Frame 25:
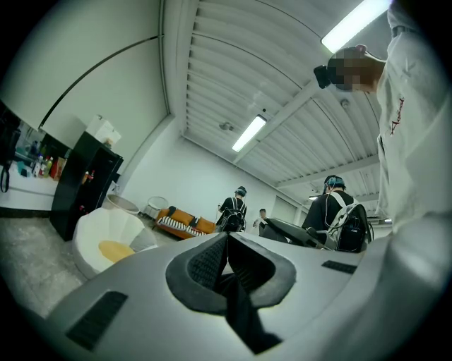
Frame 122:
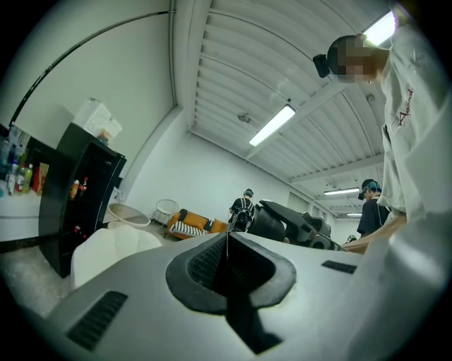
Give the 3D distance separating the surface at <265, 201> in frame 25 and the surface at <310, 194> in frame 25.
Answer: The vector from the surface at <265, 201> in frame 25 to the surface at <310, 194> in frame 25 has a length of 1.85 m.
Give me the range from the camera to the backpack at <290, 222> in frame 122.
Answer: From where the picture was taken, the backpack at <290, 222> in frame 122 is about 0.17 m away.
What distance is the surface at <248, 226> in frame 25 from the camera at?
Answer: The distance from the camera to the surface at <248, 226> in frame 25 comes out to 3.37 m.
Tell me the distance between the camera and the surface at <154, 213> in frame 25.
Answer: The surface at <154, 213> in frame 25 sits 2.61 m from the camera.
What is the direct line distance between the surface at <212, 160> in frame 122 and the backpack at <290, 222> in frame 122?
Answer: Measured point to point, the surface at <212, 160> in frame 122 and the backpack at <290, 222> in frame 122 are 3.05 m apart.
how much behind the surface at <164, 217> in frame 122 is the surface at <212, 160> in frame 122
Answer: The additional distance from the camera to the surface at <212, 160> in frame 122, beyond the surface at <164, 217> in frame 122, is 0.69 m.
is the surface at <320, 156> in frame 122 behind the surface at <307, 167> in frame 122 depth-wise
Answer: No.
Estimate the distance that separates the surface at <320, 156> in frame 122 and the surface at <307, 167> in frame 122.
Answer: As the crow flies, the surface at <320, 156> in frame 122 to the surface at <307, 167> in frame 122 is 0.63 m.
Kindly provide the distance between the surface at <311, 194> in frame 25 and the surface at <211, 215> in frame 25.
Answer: Measured point to point, the surface at <311, 194> in frame 25 and the surface at <211, 215> in frame 25 are 3.74 m apart.
